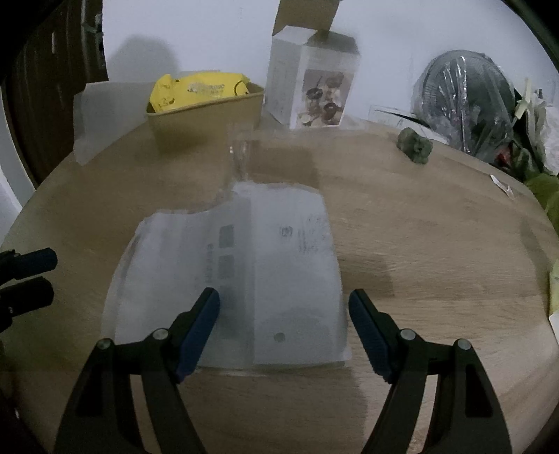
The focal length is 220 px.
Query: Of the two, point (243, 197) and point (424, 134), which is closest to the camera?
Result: It's point (243, 197).
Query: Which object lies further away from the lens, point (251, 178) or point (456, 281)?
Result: Point (251, 178) is more distant.
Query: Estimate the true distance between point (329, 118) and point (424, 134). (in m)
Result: Close to 0.472m.
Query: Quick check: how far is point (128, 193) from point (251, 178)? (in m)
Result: It's about 0.135m.
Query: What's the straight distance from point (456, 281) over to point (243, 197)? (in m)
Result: roughly 0.186m
